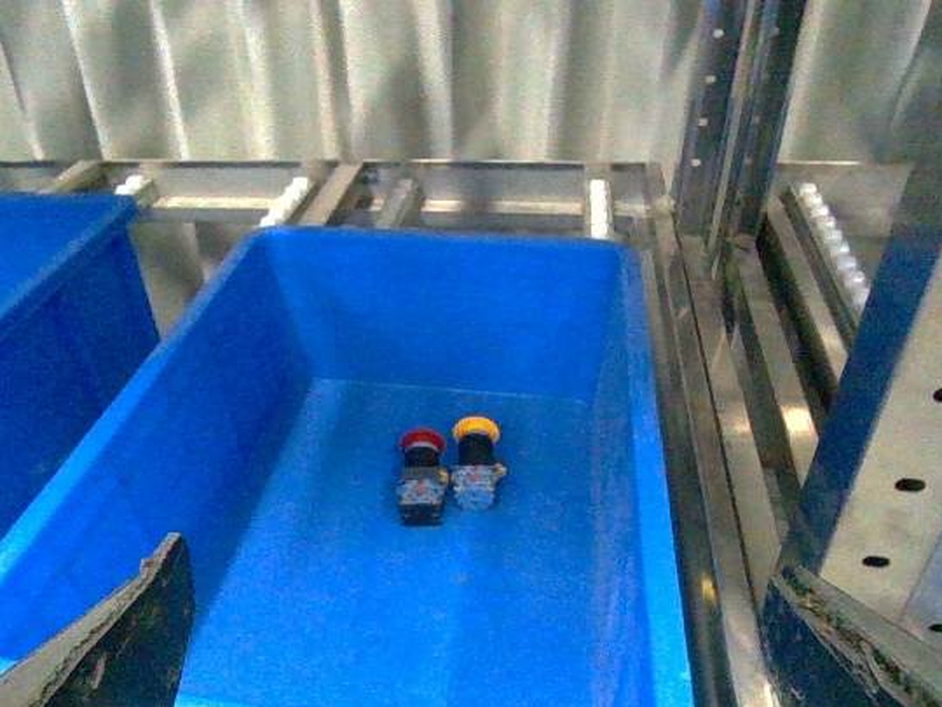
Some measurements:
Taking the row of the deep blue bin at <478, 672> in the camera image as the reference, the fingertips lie above it.
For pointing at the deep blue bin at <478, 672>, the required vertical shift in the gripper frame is down.
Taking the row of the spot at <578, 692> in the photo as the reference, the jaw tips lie above it.
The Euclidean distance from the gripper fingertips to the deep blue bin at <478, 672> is 39.7 cm.
